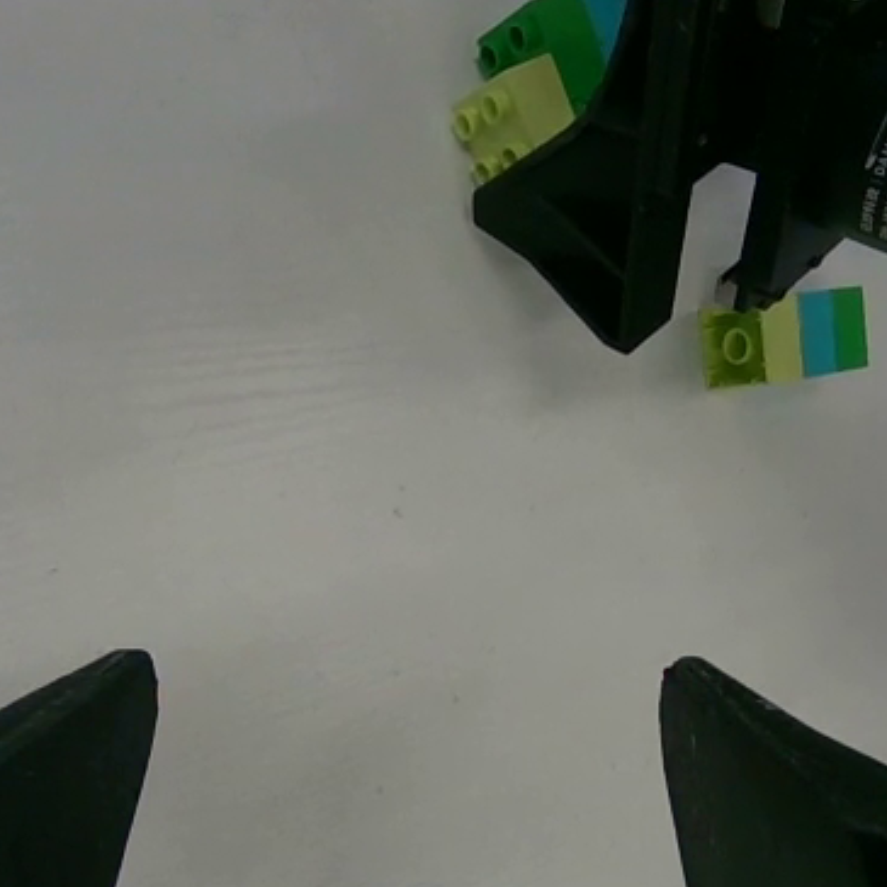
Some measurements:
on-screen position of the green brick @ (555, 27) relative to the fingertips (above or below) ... Above.
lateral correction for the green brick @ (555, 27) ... Right: 4.1 cm.
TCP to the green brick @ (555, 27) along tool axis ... 22.7 cm.
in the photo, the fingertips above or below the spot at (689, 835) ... Above.
